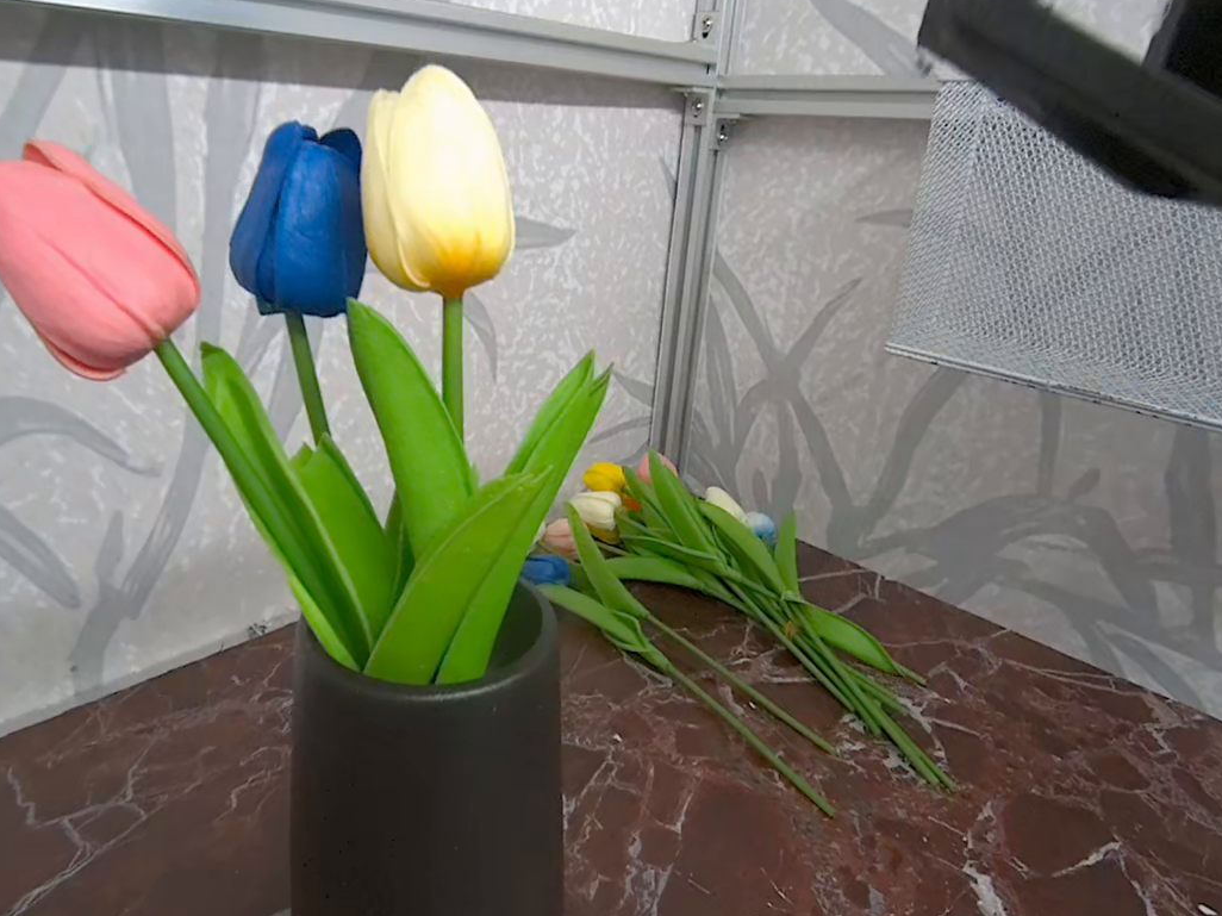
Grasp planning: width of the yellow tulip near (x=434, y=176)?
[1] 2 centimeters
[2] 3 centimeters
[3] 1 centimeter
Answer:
[2]
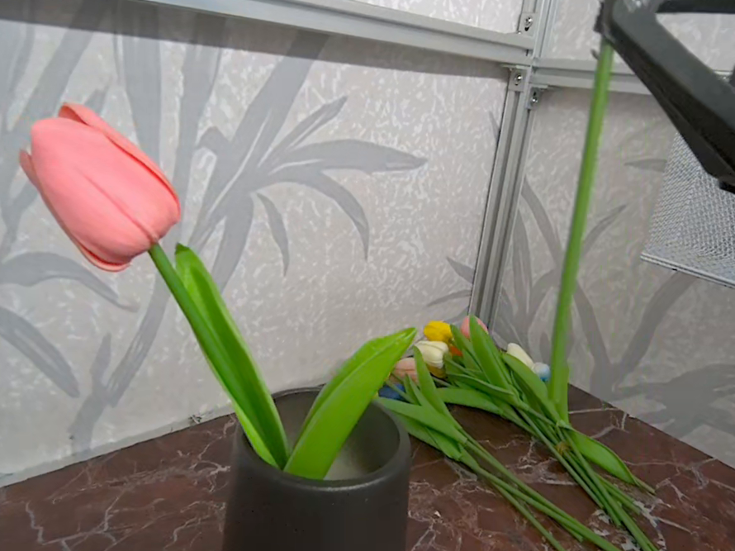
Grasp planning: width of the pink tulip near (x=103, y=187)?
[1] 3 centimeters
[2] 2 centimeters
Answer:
[1]
